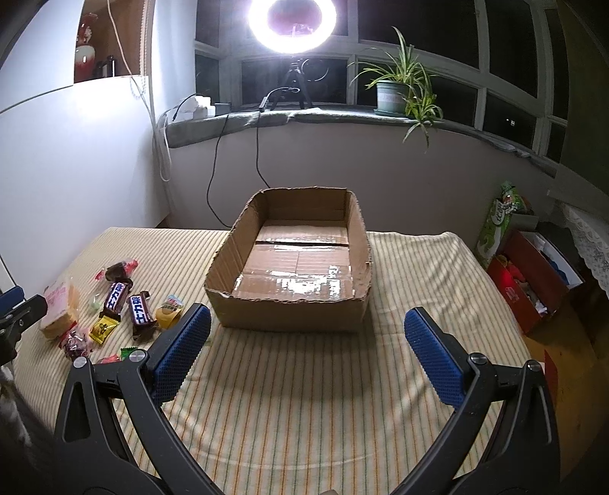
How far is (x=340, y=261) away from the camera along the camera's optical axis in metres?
0.341

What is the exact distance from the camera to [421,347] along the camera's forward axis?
3.39 inches

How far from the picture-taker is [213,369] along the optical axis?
0.201 m

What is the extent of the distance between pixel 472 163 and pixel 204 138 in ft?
2.761

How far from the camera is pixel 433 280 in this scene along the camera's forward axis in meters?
0.305

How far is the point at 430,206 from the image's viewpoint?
685 mm

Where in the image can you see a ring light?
(292, 23)

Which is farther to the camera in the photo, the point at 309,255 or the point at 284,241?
the point at 284,241

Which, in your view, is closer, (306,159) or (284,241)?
(284,241)

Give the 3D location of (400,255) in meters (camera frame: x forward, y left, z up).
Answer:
(0.354, -0.152, -0.024)

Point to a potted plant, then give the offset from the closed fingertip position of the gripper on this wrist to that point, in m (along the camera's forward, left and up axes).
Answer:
(396,91), offset (0.413, -0.259, 0.467)

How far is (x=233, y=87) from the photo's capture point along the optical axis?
1.139 m

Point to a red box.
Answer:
[533, 274]

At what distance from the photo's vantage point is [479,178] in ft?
1.992

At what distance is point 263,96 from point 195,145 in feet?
2.777

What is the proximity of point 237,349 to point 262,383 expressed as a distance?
4.9 cm

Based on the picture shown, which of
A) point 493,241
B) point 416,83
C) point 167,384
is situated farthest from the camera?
point 493,241

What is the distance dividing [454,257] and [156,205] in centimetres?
85.6

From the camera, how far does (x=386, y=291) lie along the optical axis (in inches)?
11.54

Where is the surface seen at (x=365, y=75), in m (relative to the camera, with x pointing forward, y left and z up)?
(1.068, -0.338, 0.943)
